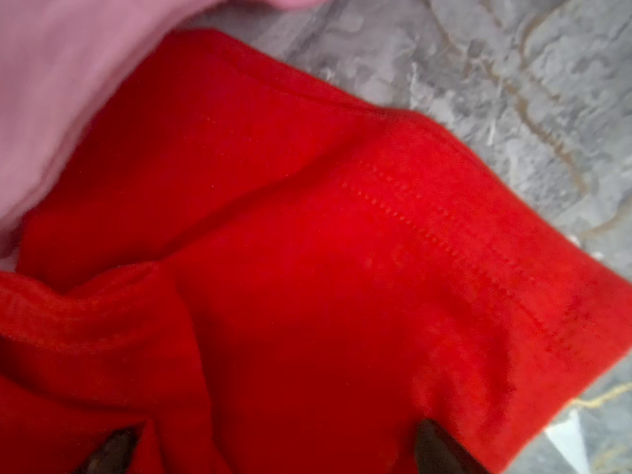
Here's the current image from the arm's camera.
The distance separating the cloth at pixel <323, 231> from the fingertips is six centimetres.
